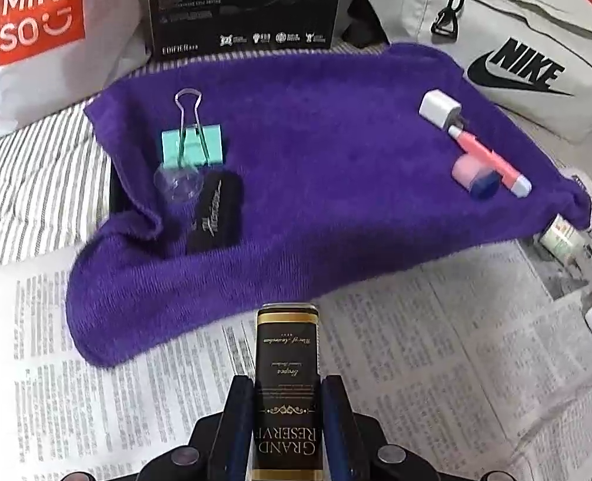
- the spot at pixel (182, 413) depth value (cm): 14.9
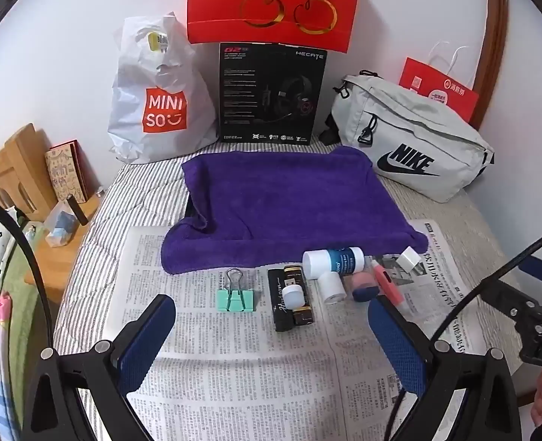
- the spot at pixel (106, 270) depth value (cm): 26.9
